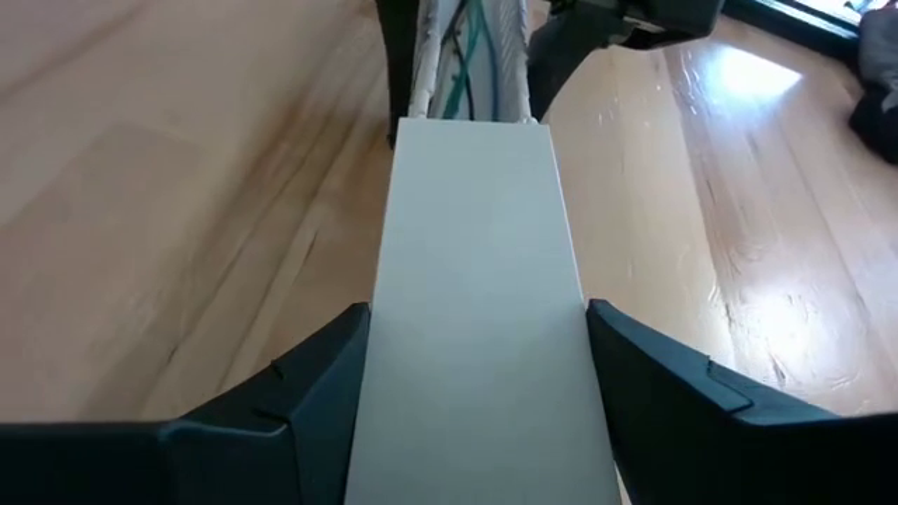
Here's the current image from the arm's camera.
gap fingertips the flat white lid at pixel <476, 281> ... 1.4 cm
